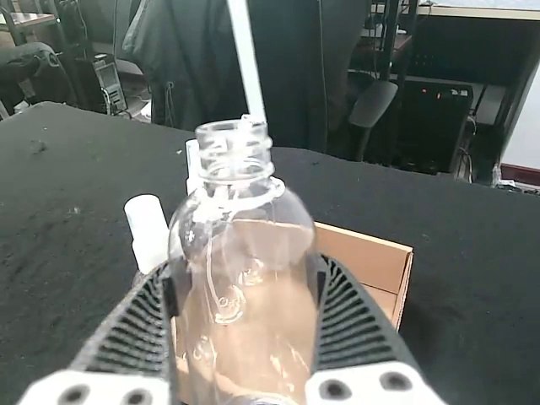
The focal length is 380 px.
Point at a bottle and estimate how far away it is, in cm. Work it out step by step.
Position in the image: (242, 231)
Endpoints: (169, 262), (315, 262)
Apparent size = 315 − 169 = 146 px
Physical size ≈ 4.4 cm
Depth = focal length × physical size ÷ apparent size = 380 × 4.4 ÷ 146 = 11.5 cm
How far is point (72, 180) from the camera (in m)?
0.48
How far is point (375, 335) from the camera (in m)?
0.09
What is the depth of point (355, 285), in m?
0.11
